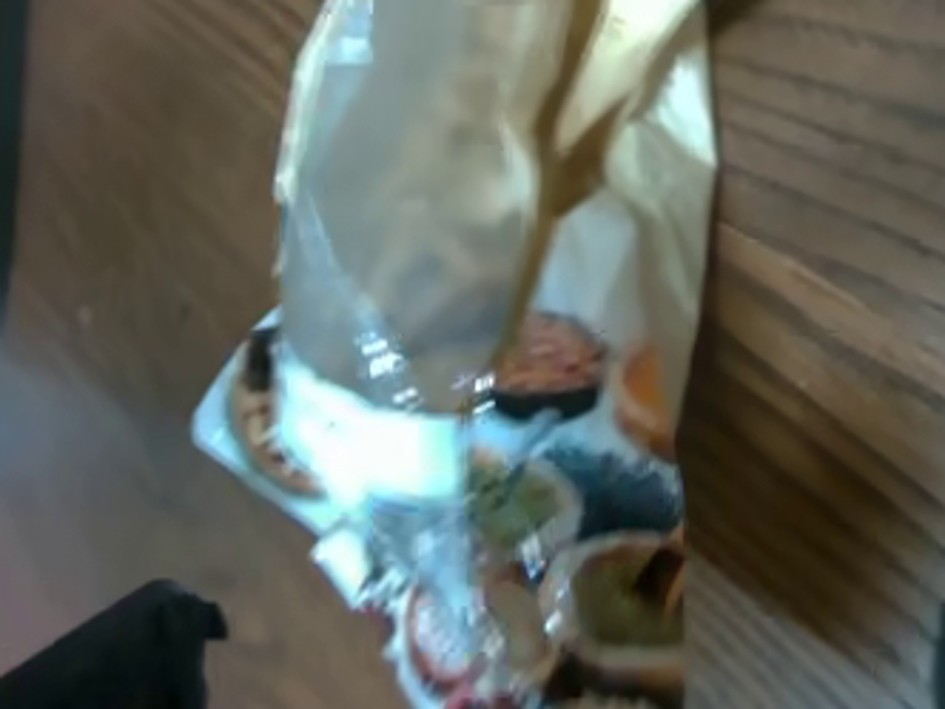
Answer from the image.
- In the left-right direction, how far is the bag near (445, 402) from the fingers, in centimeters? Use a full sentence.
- The TCP must translate sideways to align with the bag near (445, 402), by 1.8 cm left.
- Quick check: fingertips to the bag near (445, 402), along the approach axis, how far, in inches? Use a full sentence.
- For the fingertips to be even with the bag near (445, 402), the arm must advance 0.9 in.
